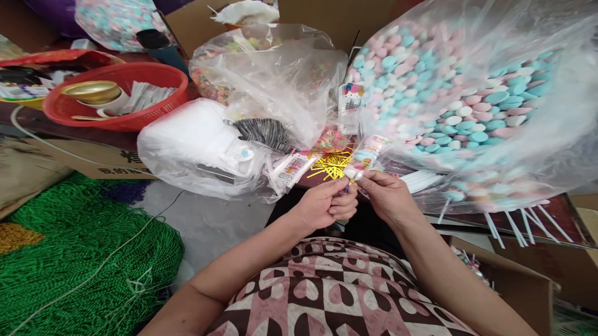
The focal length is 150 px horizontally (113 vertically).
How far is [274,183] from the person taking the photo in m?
0.306

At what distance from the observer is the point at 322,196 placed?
21.2 centimetres

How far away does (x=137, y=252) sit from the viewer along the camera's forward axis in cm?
71.0

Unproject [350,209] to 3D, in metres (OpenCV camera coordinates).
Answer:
(0.082, 0.084, 0.223)

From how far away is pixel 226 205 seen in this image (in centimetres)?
87.3

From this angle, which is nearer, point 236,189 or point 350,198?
point 350,198

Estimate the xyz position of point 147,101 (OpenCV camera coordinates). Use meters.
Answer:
(-0.383, -0.227, 0.375)

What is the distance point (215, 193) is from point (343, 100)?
38.9 cm

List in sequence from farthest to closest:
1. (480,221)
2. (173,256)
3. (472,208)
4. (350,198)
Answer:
(173,256) > (480,221) > (472,208) > (350,198)

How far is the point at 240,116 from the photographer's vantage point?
1.138 feet

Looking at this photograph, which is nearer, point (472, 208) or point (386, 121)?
point (472, 208)

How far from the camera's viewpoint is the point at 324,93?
29.0 cm

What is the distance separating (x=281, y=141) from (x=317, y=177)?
13.9 centimetres

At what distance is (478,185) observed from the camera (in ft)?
0.948

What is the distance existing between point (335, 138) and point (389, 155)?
131 mm

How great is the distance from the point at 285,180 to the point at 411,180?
28.1cm

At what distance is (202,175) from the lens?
0.325m

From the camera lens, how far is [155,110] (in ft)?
1.027

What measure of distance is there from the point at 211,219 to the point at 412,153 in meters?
1.034

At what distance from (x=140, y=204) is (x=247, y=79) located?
4.005ft

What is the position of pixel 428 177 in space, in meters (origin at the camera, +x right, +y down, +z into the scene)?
(0.299, 0.027, 0.331)

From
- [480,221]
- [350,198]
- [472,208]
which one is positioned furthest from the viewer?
[480,221]

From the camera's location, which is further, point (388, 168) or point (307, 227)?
point (388, 168)
